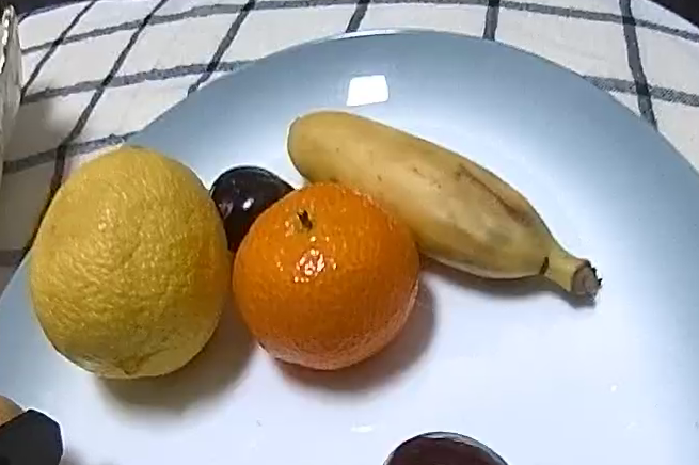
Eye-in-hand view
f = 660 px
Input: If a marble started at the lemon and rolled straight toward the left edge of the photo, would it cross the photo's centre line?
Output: no
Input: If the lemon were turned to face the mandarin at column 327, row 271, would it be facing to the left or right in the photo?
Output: right
